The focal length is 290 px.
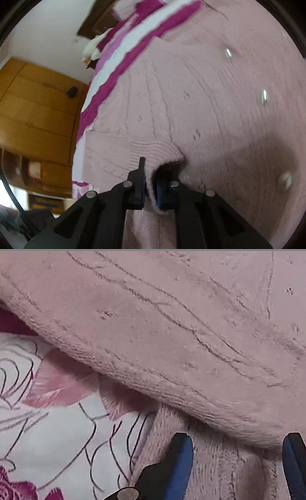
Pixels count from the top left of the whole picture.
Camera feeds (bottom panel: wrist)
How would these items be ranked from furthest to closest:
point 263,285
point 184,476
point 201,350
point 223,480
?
1. point 263,285
2. point 201,350
3. point 223,480
4. point 184,476

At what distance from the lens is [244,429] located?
0.417ft

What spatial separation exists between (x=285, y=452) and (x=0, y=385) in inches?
5.10

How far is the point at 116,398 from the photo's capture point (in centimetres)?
13.5

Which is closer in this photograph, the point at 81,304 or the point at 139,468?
the point at 139,468

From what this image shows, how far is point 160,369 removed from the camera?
13.3 cm

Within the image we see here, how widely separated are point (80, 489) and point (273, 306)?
18.1 cm

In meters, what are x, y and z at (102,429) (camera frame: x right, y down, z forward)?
(-0.023, 0.024, 0.126)

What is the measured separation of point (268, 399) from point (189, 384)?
43 millimetres

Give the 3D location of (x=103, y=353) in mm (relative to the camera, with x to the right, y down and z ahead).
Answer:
(-23, -10, 130)

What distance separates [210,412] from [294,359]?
0.07 metres

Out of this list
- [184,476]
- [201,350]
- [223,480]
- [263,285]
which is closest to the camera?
[184,476]

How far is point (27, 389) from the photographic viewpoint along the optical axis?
0.13 m

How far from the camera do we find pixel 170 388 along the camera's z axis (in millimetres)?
130

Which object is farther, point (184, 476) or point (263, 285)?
point (263, 285)

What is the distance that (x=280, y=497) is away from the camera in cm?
11.7

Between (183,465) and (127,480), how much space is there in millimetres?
30

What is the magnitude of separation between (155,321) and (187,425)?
0.05 metres

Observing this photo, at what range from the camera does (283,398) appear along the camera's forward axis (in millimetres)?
140

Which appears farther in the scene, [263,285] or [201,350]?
[263,285]

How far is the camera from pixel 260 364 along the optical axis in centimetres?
15.0

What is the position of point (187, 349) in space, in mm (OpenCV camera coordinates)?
(17, -13, 141)

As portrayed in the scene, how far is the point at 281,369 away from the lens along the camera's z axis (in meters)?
0.15
